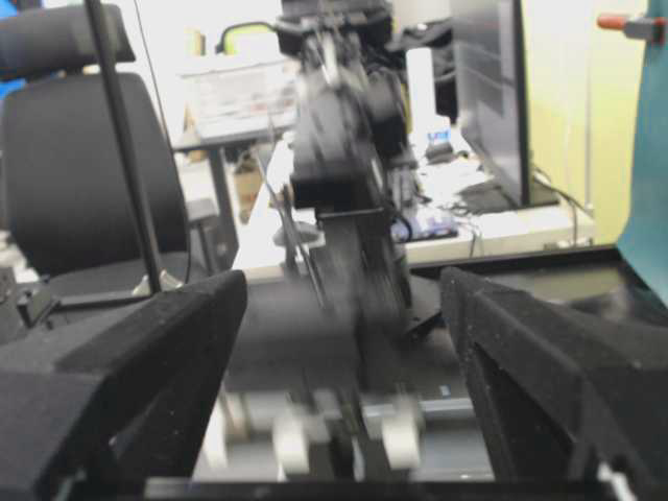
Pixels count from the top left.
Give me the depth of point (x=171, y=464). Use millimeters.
Roughly 115mm.
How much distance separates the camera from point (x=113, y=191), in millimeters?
It's about 1603mm away.
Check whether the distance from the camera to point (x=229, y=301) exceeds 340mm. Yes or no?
no
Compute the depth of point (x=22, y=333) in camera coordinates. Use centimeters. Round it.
Approximately 88cm.
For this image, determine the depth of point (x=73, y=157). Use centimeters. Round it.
About 160cm from the camera.
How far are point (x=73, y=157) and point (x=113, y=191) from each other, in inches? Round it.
The distance is about 5in.
